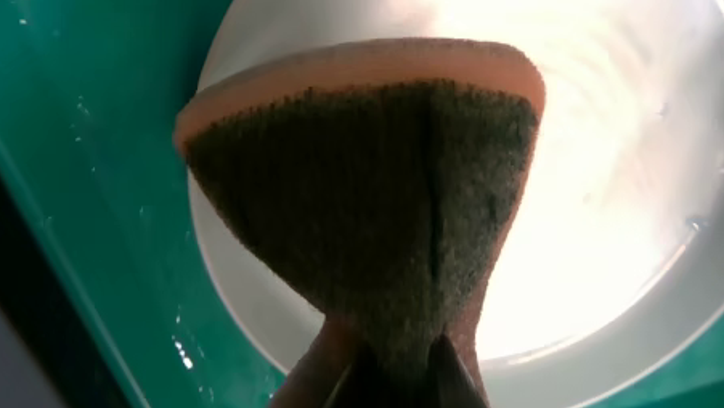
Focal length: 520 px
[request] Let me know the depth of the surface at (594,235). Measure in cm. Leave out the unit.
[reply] 17.9
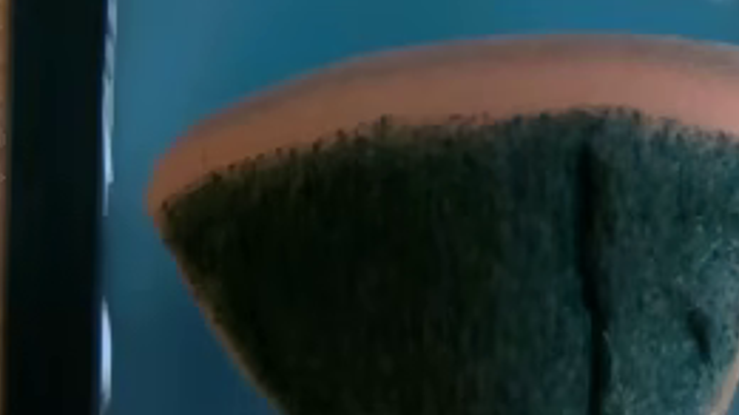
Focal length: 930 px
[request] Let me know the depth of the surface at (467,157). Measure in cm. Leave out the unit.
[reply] 7.5
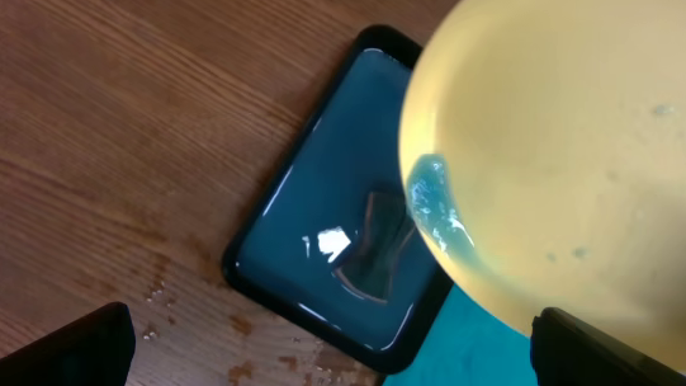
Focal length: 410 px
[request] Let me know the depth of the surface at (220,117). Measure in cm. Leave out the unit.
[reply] 38.5
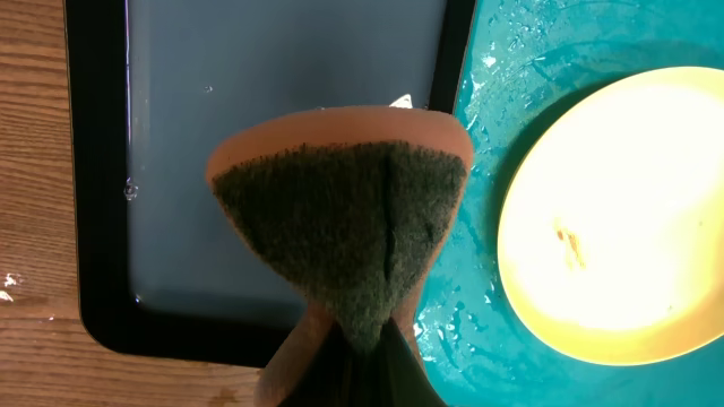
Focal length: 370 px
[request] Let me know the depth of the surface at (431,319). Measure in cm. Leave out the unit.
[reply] 25.3
